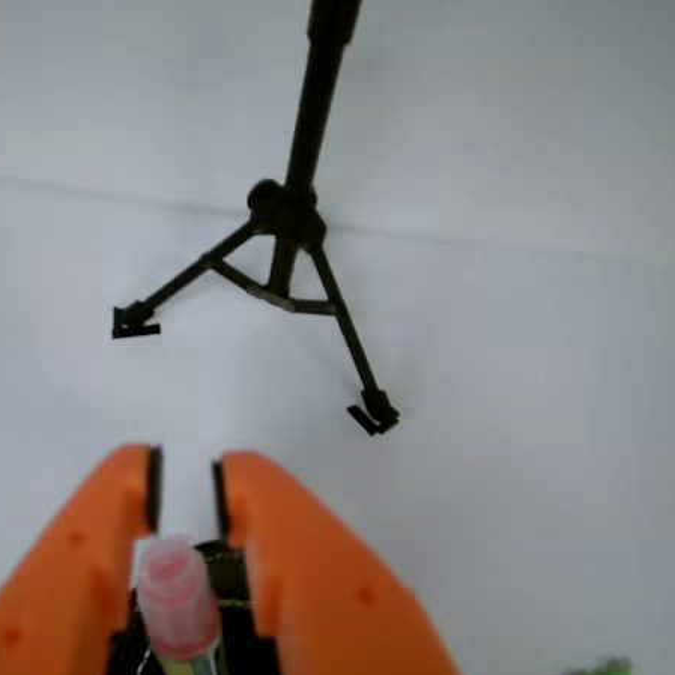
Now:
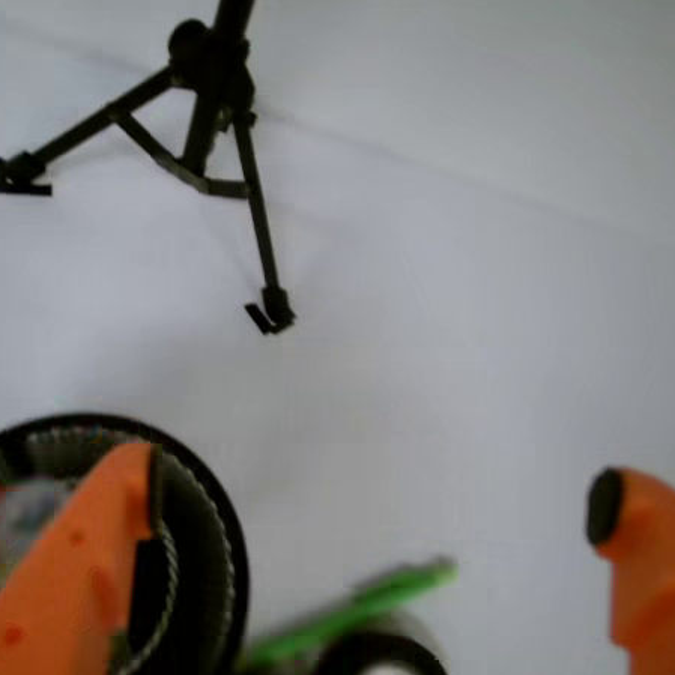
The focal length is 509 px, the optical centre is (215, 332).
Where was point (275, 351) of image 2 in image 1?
[386, 449]
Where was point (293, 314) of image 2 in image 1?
[396, 412]
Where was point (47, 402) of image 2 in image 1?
[180, 523]
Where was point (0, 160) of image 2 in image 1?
[117, 310]
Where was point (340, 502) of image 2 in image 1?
[482, 604]
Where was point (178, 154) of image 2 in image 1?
[264, 282]
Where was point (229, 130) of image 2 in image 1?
[306, 254]
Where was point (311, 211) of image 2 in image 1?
[394, 309]
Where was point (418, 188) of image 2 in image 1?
[496, 271]
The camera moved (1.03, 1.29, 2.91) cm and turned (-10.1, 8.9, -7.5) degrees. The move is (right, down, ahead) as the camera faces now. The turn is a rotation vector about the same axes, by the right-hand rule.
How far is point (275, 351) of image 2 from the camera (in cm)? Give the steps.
In image 1: (386, 449)
Lens distortion: small
Without the rotation = (386, 449) rotated by (10.1, -8.9, 7.5) degrees = (289, 370)
Shift in y = 370 - 351 = 19 px
Pixels from centre = 370 - 332 = 38 px
Depth = (focal length * move down - pixels from centre * move ahead) / shift = (509 * 1.29 - 38 * 2.91) / 19 = (656.61 - 110.58) / 19 = 546.03 / 19 = 28.7 cm
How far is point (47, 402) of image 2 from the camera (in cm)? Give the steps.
In image 1: (180, 523)
Lens distortion: small
Without the rotation = (180, 523) rotated by (10.1, -8.9, 7.5) degrees = (84, 419)
Shift in x = 84 - 47 = 37 px
Pixels from centre = 84 - 215 = -131 px
Depth = (focal length * move right - pixels from centre * move ahead) / shift = (509 * 1.03 - (-131) * 2.91) / 37 = (524.27 - (-381.21)) / 37 = 905.48 / 37 = 24.5 cm
